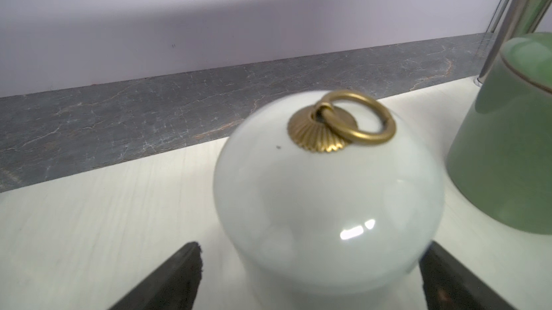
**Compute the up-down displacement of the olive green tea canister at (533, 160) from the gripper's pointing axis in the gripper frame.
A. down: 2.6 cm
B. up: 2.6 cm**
B. up: 2.6 cm

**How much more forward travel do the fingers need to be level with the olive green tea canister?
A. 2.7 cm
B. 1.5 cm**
A. 2.7 cm

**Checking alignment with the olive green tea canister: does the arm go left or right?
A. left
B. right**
B. right

